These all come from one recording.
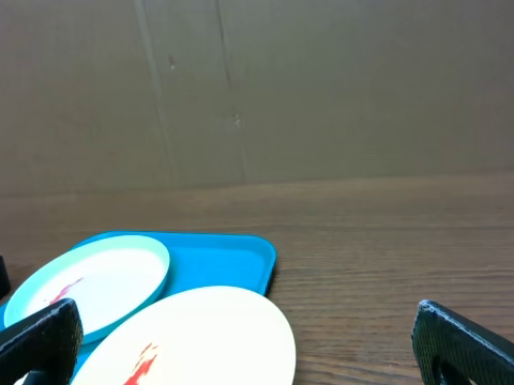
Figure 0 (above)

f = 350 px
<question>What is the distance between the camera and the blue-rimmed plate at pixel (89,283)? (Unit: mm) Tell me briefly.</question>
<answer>I'd say 426 millimeters.</answer>
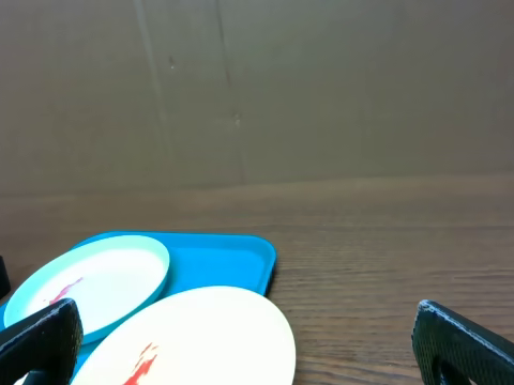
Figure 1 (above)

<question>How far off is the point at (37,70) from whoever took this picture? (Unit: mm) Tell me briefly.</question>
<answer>It's roughly 653 millimeters from the lens.</answer>
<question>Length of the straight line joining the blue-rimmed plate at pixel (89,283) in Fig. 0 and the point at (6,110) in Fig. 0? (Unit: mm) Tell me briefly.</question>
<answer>About 510 millimeters, straight-line.</answer>
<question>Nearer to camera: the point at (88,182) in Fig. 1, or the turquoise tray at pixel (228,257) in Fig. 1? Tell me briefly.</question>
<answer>That would be the turquoise tray at pixel (228,257) in Fig. 1.</answer>
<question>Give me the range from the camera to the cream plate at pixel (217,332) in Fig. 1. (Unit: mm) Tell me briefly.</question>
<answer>About 316 millimeters.</answer>
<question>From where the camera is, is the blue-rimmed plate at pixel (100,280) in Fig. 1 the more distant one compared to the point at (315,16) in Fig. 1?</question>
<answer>No</answer>
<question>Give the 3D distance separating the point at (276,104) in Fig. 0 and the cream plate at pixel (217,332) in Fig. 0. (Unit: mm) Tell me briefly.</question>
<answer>About 393 millimeters.</answer>
